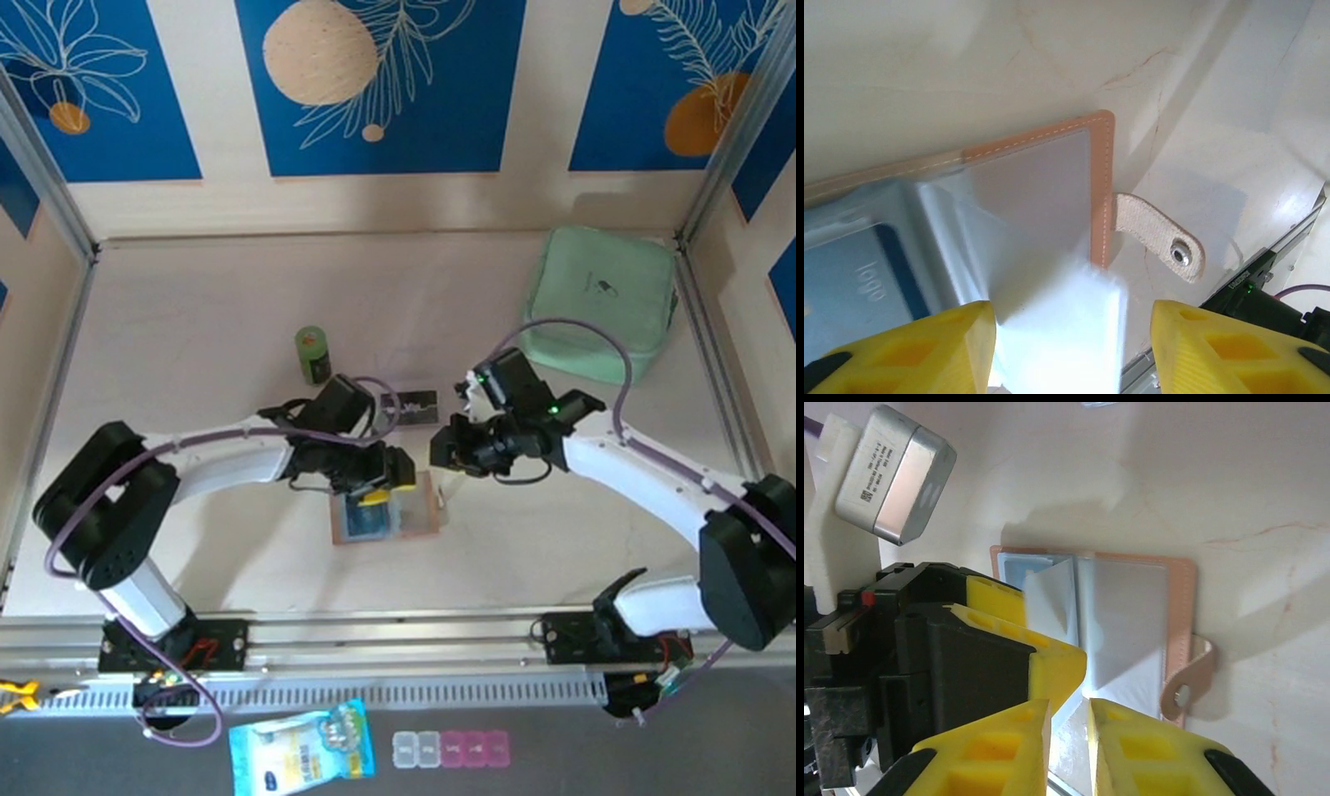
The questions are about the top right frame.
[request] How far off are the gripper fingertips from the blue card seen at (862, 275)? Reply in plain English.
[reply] Distance from the fingertips to the blue card seen at (862, 275): 56 mm.
